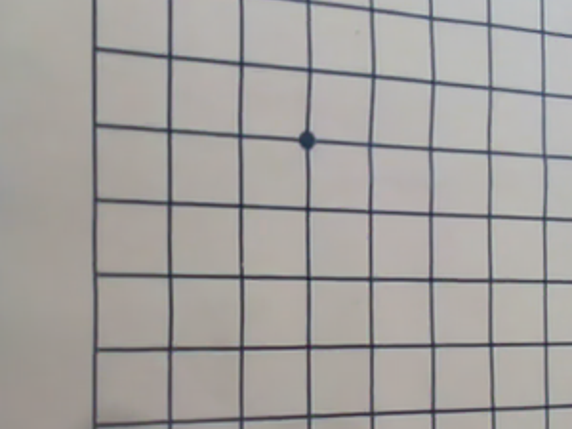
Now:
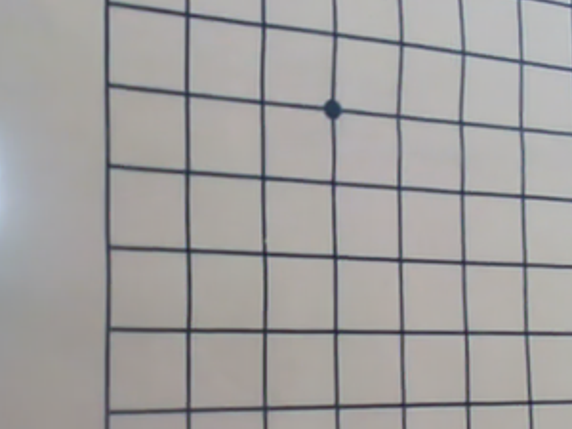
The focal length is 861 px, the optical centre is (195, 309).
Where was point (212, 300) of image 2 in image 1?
[192, 321]
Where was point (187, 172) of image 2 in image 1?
[169, 203]
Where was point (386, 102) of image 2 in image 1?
[358, 131]
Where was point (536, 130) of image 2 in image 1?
[504, 153]
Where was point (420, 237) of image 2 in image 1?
[390, 257]
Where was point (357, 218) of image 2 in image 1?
[330, 241]
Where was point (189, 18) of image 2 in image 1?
[171, 60]
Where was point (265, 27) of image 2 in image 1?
[243, 66]
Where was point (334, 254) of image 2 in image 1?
[308, 275]
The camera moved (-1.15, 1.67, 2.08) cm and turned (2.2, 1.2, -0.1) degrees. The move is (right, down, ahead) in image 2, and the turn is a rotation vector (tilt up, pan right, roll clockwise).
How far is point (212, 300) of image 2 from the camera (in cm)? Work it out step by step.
Match in image 1: (192, 321)
Lens distortion: small
Without the rotation = (192, 321) rotated by (-2.2, -1.2, 0.1) degrees = (174, 354)
Parallax in y = 354 - 300 = 54 px
Pixels from centre = 354 - 309 = 45 px
Depth = (focal length * move down - pixels from centre * move ahead) / parallax = (861 * 1.67 - 45 * 2.08) / 54 = (1437.87 - 93.6) / 54 = 1344.27 / 54 = 24.9 cm
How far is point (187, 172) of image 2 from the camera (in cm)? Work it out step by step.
Match in image 1: (169, 203)
Lens distortion: small
Without the rotation = (169, 203) rotated by (-2.2, -1.2, 0.1) degrees = (151, 236)
Parallax in y = 236 - 172 = 64 px
Pixels from centre = 236 - 309 = -73 px
Depth = (focal length * move down - pixels from centre * move ahead) / parallax = (861 * 1.67 - (-73) * 2.08) / 64 = (1437.87 - (-151.84)) / 64 = 1589.71 / 64 = 24.8 cm
